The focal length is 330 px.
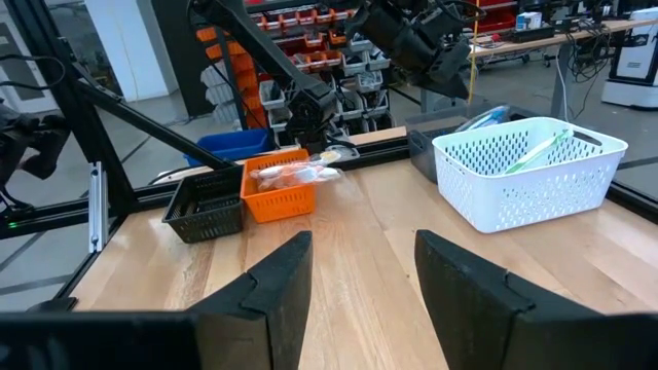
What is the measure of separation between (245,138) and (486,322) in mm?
2348

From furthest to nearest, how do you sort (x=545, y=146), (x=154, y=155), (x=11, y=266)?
(x=154, y=155), (x=11, y=266), (x=545, y=146)

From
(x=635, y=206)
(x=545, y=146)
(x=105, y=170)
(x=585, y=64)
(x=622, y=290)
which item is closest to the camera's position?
(x=622, y=290)

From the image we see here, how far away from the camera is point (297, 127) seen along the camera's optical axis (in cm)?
58.2

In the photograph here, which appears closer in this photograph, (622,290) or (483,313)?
(483,313)

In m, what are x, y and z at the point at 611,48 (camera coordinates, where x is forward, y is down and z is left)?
(2.846, -1.191, -2.432)

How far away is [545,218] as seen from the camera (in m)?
0.409

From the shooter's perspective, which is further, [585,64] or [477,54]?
[585,64]

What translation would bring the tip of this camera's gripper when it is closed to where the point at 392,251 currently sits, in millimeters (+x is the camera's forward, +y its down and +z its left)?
(302, 62, -66)

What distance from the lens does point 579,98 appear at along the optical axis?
276.5cm

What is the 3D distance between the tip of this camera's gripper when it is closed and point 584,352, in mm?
70

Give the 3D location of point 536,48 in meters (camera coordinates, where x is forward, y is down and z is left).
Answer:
(2.136, -0.893, -1.336)

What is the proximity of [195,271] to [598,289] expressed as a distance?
451 mm

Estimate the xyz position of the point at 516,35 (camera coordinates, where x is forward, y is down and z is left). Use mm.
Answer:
(2207, -1012, -1248)

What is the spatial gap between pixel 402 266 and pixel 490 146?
255 mm

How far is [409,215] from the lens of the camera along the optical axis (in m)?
0.476

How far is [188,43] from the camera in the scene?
348.6 cm

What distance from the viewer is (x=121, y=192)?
58.5 centimetres

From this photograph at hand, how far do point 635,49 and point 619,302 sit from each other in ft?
11.543

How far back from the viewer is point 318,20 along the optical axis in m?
1.964

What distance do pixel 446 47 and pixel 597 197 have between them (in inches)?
10.75

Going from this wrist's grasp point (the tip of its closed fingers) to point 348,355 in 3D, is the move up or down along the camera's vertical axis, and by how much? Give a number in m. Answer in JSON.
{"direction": "down", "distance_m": 0.133}

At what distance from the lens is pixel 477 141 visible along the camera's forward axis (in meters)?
0.499

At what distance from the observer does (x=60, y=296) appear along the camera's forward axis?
42.1 cm

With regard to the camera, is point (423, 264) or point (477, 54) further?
point (477, 54)

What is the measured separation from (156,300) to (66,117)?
1.121 feet

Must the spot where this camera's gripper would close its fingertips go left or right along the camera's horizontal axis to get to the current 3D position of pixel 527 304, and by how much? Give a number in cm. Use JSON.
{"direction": "right", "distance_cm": 2.5}
